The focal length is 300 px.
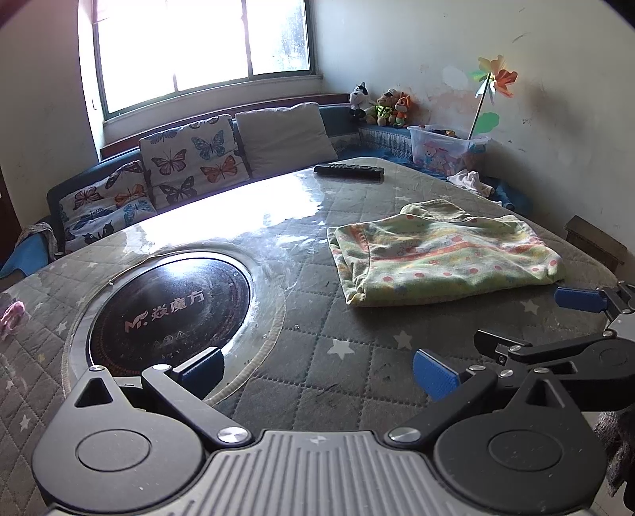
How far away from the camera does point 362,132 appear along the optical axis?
6.637ft

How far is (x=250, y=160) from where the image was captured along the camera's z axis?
1.755 metres

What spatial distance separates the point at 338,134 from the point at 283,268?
6.430 ft

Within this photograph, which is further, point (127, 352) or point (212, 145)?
point (212, 145)

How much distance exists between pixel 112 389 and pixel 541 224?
1818mm

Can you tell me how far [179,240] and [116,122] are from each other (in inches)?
90.51

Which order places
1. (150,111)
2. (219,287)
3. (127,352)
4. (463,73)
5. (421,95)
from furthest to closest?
(150,111), (421,95), (463,73), (219,287), (127,352)

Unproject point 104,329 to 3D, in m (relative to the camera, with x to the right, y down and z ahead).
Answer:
(-0.283, 0.066, 0.308)

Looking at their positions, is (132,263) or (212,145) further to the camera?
(212,145)

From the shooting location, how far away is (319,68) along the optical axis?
2428mm

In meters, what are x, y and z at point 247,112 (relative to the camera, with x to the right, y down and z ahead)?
(-0.466, -1.075, 1.648)

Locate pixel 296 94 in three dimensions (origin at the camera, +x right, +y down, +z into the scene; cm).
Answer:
(-22.1, -179.3, 245.3)

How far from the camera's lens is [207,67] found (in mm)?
2030

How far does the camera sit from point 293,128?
1780 mm

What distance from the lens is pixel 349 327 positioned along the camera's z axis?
0.290 metres

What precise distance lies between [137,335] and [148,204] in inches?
58.76

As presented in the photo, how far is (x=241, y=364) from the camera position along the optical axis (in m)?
0.258

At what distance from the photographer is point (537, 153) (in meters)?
1.138

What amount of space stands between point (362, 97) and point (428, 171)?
38.99 inches

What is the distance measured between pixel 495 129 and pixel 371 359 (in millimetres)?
1700

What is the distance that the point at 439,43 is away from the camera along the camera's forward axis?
1283 millimetres

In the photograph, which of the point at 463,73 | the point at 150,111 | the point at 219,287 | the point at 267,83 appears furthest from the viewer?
the point at 267,83

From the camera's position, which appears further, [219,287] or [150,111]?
[150,111]
